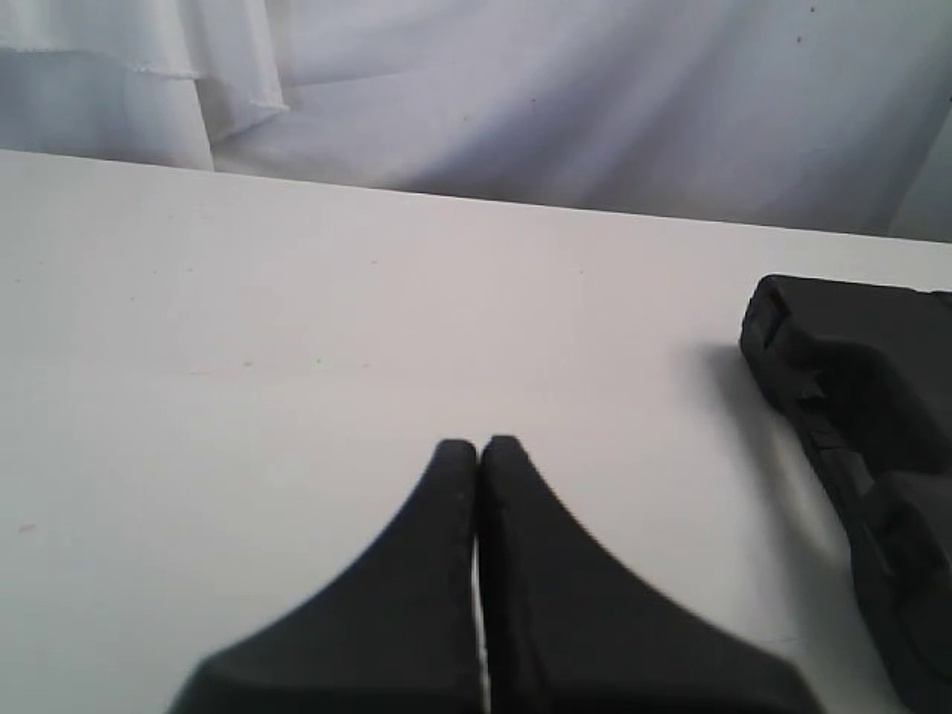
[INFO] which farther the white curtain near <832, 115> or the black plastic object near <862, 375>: The white curtain.
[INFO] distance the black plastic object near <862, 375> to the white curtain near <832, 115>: 22.5 inches.
